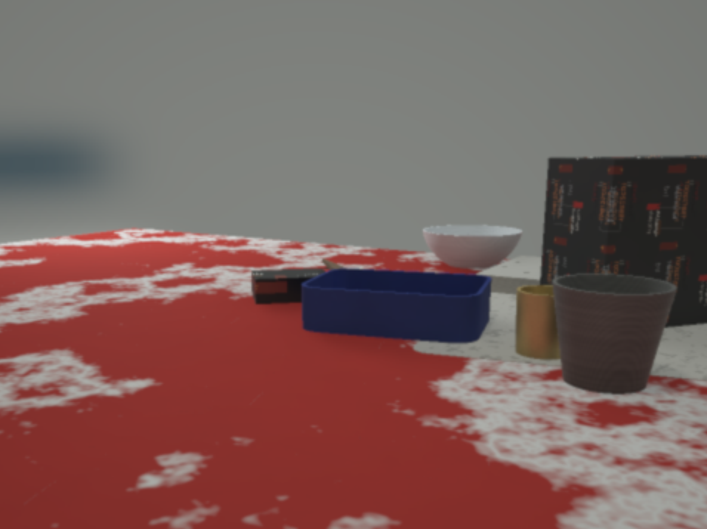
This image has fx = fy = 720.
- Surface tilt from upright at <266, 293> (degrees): 0 deg
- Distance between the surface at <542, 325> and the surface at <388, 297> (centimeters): 14.7 cm
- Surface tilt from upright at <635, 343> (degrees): 10 deg
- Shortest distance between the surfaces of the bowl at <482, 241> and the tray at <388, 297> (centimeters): 27.6 cm
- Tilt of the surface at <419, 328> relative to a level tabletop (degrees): 90 deg
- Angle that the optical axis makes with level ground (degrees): 9 deg
